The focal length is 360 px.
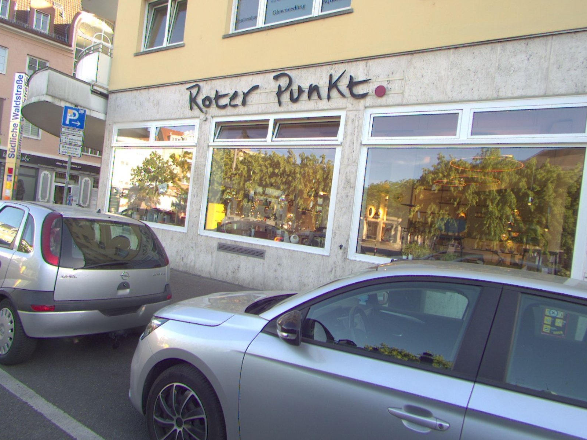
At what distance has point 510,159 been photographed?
6273mm

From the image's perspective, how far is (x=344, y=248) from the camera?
21.3 feet

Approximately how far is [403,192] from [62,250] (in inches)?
393

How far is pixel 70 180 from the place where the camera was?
25.0 metres

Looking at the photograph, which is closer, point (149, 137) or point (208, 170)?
point (208, 170)

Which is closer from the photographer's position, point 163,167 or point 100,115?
point 100,115

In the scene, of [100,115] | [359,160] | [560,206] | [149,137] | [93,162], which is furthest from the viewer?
[93,162]

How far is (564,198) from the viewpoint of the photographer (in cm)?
779

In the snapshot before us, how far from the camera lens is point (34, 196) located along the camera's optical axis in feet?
77.5

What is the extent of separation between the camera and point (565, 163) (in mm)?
8150

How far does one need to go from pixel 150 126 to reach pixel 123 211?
246 centimetres

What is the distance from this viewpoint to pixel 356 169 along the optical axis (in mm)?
6466

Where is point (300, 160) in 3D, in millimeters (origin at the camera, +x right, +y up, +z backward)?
(289, 2329, -14880)

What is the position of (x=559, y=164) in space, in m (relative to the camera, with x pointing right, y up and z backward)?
(6.19, 1.25, -8.64)

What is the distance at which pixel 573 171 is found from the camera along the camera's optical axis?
710cm

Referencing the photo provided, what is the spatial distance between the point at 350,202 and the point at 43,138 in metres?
24.9

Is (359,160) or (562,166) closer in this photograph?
(359,160)

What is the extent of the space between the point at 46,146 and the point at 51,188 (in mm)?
2694

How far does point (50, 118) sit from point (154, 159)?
318cm

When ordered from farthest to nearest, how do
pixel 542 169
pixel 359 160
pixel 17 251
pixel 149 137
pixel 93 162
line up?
pixel 93 162
pixel 542 169
pixel 149 137
pixel 359 160
pixel 17 251

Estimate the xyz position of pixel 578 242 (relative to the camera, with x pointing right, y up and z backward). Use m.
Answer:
(4.40, -0.33, -5.71)

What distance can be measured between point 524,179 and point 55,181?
26848 millimetres

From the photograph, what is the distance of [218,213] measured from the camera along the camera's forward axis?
862cm
